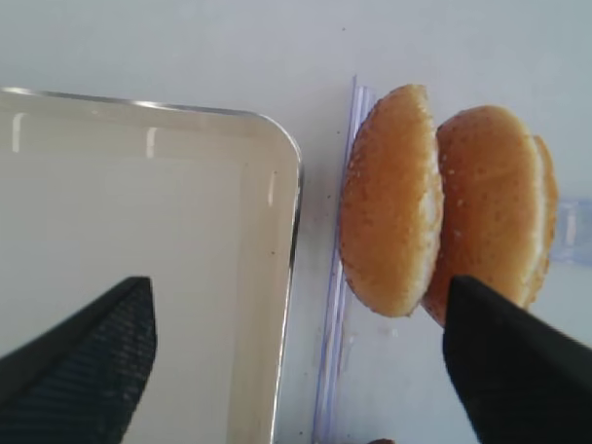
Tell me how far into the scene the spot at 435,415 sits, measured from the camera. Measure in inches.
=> 10.3 in
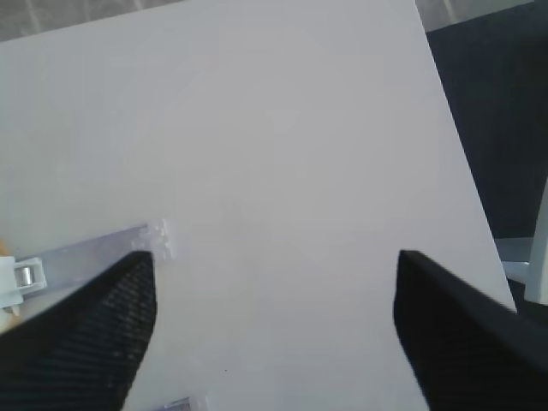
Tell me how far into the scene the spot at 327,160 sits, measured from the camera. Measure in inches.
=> 14.6 in
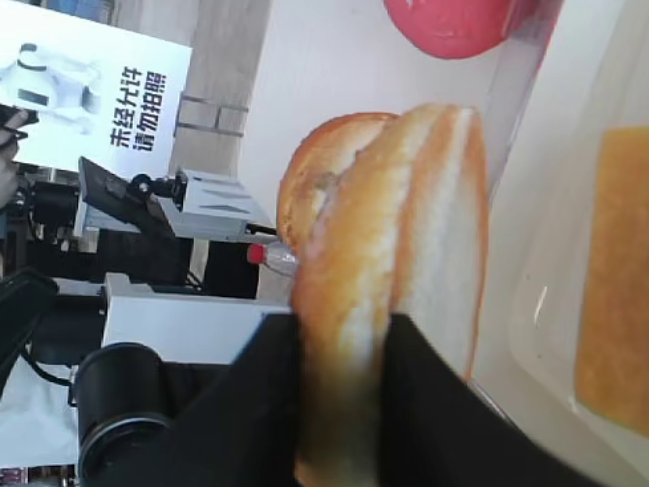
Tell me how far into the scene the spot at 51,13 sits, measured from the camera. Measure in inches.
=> 100.1 in
